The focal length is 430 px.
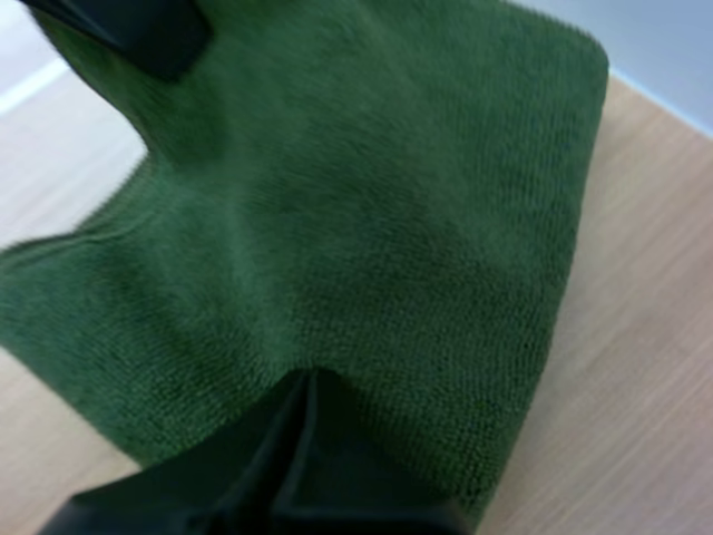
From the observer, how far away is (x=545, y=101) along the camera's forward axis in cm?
14.9

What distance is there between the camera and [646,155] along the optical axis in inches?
7.27

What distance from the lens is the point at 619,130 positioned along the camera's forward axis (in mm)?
190

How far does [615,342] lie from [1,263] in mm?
223

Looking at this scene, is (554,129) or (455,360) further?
(554,129)

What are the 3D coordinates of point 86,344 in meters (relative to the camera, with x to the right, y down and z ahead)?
(-0.087, 0.023, 0.135)

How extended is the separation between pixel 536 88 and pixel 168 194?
138 mm

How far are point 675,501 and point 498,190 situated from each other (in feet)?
0.386

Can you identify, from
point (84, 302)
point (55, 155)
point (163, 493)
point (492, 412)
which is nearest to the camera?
point (163, 493)

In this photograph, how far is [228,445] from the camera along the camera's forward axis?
0.234 feet

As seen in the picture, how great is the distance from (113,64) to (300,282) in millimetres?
109

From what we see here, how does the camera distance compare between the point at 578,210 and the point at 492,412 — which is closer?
the point at 492,412

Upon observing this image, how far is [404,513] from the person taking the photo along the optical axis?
4.8cm

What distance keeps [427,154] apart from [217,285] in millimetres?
81

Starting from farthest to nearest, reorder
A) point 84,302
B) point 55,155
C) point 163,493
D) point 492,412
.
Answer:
1. point 55,155
2. point 84,302
3. point 492,412
4. point 163,493

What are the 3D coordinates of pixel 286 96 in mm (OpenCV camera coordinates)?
(-26, -60, 149)

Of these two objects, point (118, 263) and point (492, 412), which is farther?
point (118, 263)

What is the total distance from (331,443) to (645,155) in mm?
187

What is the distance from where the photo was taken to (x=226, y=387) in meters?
0.129

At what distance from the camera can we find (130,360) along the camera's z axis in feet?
0.435

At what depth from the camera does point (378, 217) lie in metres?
0.134

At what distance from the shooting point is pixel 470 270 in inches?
5.22

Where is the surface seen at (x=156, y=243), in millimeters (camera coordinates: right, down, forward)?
(-71, -10, 149)
